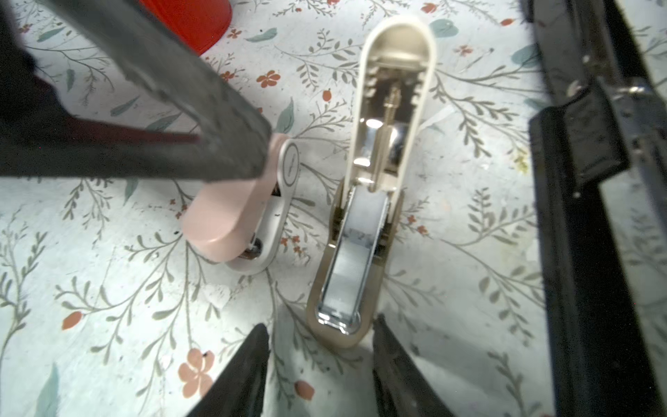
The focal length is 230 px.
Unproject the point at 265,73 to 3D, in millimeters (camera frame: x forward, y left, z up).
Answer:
(173, 41, 90)

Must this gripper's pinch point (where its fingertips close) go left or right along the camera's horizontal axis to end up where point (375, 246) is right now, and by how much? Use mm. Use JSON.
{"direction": "right", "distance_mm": 23}

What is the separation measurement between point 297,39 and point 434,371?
0.21 metres

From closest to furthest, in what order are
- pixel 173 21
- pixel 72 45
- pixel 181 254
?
pixel 181 254 < pixel 173 21 < pixel 72 45

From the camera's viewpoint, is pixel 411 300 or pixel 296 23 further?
pixel 296 23

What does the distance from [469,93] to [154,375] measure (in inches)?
8.40

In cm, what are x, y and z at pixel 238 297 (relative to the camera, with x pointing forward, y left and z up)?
(11.3, 4.0, -4.3)

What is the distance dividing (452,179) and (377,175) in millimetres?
49

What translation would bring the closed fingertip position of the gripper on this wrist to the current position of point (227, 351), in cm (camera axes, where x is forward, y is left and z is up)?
(1.0, 4.1, -1.1)

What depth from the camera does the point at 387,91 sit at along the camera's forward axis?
79mm

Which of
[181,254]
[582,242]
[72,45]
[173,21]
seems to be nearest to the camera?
[582,242]

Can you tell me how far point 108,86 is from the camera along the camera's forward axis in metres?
0.20

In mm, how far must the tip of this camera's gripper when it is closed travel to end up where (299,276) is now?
27

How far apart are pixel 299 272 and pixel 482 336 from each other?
79mm

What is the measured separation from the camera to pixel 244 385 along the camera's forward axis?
66 millimetres

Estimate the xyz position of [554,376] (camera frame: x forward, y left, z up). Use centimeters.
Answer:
(8.4, -8.4, -5.8)

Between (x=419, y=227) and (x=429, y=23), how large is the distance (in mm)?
146

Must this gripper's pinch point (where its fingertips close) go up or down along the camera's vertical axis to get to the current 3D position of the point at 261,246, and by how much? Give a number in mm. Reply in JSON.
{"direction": "up", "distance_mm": 31}

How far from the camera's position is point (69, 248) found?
5.48 inches

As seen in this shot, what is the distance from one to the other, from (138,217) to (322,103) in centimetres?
13.1

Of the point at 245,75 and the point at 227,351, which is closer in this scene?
the point at 227,351

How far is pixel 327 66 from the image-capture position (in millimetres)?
166

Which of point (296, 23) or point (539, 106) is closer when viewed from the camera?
point (539, 106)

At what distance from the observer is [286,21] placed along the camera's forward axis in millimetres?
195

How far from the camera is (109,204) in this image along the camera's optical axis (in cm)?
14.7

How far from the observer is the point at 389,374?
0.07 m

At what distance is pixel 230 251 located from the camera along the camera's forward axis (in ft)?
0.29
